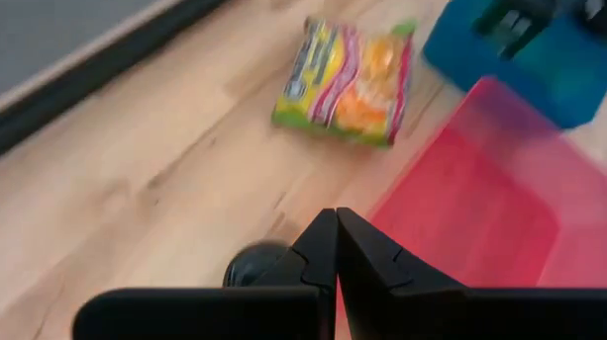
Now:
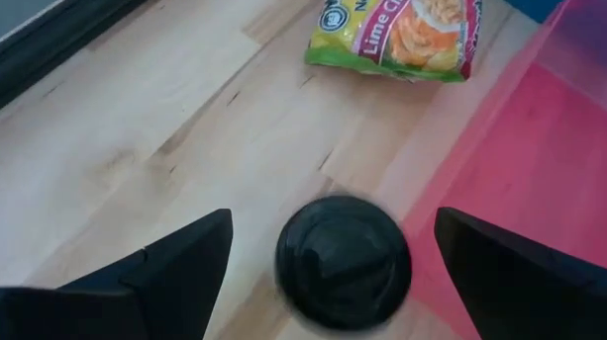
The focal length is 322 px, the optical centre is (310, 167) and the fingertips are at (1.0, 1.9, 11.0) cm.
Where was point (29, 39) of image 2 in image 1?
[48, 89]
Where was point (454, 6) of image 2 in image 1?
[388, 87]
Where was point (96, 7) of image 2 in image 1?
[107, 62]
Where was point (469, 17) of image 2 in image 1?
[399, 96]
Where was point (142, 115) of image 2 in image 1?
[136, 154]
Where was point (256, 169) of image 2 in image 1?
[225, 205]
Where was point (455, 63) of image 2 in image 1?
[384, 132]
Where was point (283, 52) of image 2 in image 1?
[255, 109]
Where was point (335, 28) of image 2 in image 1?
[295, 97]
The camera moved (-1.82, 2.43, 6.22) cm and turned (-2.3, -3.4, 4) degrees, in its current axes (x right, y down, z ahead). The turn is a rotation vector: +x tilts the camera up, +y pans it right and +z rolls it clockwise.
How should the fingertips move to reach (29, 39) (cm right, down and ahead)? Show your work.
Match in image 1: (48, 89)
Lens distortion: small
Corrected for the turn = (48, 89) rotated by (2.3, 3.4, -4) degrees = (71, 96)
Disparity in y = 96 - 39 = 57 px
Pixels from centre = 96 - 167 = -71 px
Depth = (focal length * move down - pixels from centre * move ahead) / disparity = (322 * 2.43 - (-71) * 6.22) / 57 = (782.46 - (-441.62)) / 57 = 1224.08 / 57 = 21.5 cm
Right of the camera: about -19.0 cm
Down from the camera: about -8.7 cm
Offset = (right, down, depth) - fingertips = (-19.0, -8.7, 21.5) - (1.0, 1.9, 11.0) = (-20.0, -10.6, 10.5) cm
Would the fingertips close on that exact spot? no
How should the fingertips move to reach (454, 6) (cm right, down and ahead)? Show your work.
Match in image 1: (388, 87)
Lens distortion: small
Corrected for the turn = (388, 87) rotated by (2.3, 3.4, -4) degrees = (403, 66)
Disparity in y = 66 - 6 = 60 px
Pixels from centre = 66 - 167 = -101 px
Depth = (focal length * move down - pixels from centre * move ahead) / disparity = (322 * 2.43 - (-101) * 6.22) / 60 = (782.46 - (-628.22)) / 60 = 1410.68 / 60 = 23.5 cm
Right of the camera: about 10.6 cm
Down from the camera: about -11.9 cm
Offset = (right, down, depth) - fingertips = (10.6, -11.9, 23.5) - (1.0, 1.9, 11.0) = (9.6, -13.8, 12.5) cm
Would the fingertips close on that exact spot? no
